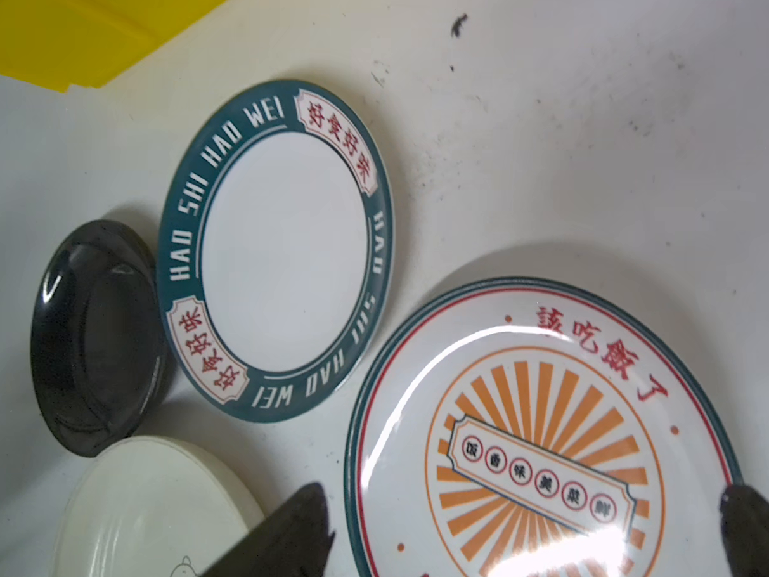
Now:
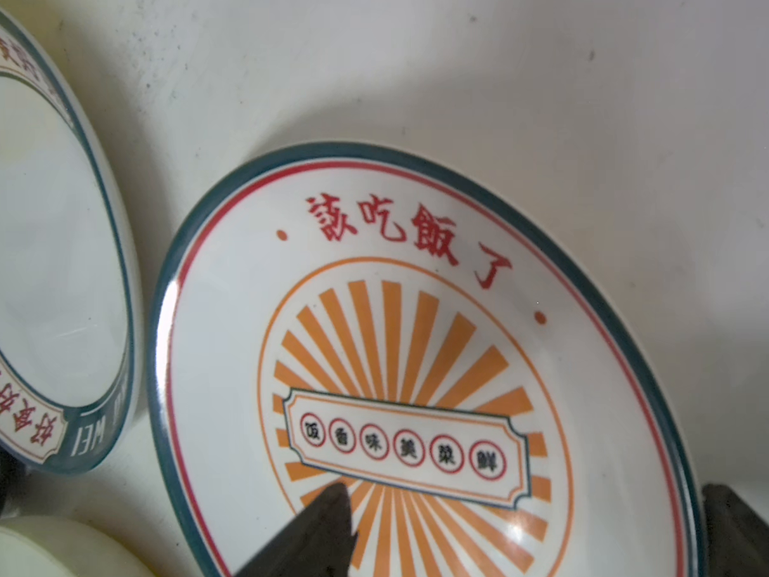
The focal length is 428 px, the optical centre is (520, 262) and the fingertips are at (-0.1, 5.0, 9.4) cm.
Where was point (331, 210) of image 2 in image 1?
[552, 318]
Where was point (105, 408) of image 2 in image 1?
[293, 380]
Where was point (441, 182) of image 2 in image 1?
[641, 334]
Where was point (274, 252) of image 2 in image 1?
[496, 326]
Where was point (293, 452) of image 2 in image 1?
[448, 459]
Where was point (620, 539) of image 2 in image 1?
out of view
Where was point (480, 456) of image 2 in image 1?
[598, 504]
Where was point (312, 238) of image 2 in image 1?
[528, 328]
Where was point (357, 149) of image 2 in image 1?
[591, 296]
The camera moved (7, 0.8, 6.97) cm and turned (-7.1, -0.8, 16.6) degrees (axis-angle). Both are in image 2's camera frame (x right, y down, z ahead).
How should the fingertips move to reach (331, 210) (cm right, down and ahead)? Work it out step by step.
In image 1: (552, 318)
Lens distortion: small
Without the rotation = (552, 318) rotated by (7.1, 0.8, -16.6) degrees = (565, 253)
Shift in x = 565 - 331 = 234 px
Pixels from centre = 565 - 520 = 45 px
Depth = (focal length * move right - pixels from centre * move ahead) / shift = (428 * 7 - 45 * 6.97) / 234 = (2996 - 313.65) / 234 = 2682.35 / 234 = 11.5 cm
Right of the camera = (x - centre x) * depth / focal length = (331 - 520) * 11.5 / 428 = -5.1 cm
Down from the camera = (y - centre y) * depth / focal length = (210 - 262) * 11.5 / 428 = -1.4 cm
Offset = (right, down, depth) - fingertips = (-5.1, -1.4, 11.5) - (-0.1, 5.0, 9.4) = (-5.0, -6.4, 2.1) cm
Between the fingers? no
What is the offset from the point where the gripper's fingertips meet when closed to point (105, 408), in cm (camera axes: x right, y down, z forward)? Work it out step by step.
In image 1: (293, 380)
Lens distortion: small
Without the rotation = (293, 380) rotated by (7.1, 0.8, -16.6) degrees = (342, 381)
Shift in x = 342 - 105 = 237 px
Pixels from centre = 342 - 520 = -178 px
Depth = (focal length * move right - pixels from centre * move ahead) / shift = (428 * 7 - (-178) * 6.97) / 237 = (2996 - (-1240.66)) / 237 = 4236.66 / 237 = 17.9 cm
Right of the camera ≈ -17.5 cm
Down from the camera ≈ 5.7 cm
Offset = (right, down, depth) - fingertips = (-17.5, 5.7, 17.9) - (-0.1, 5.0, 9.4) = (-17.4, 0.7, 8.5) cm
Between the fingers? no
